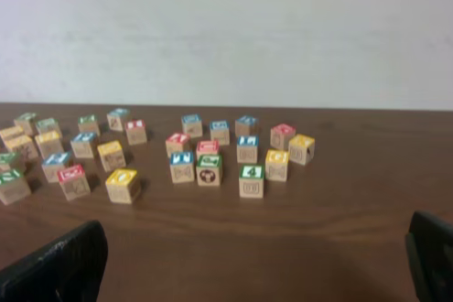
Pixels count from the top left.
### If this photo were rotated a quarter turn anticlockwise, which part would the block at (8, 182) end up in, top or bottom?
A) top
B) bottom
B)

### Would shoving the block at (8, 182) rightward bring it closer to the middle of the picture?
A) yes
B) no
A)

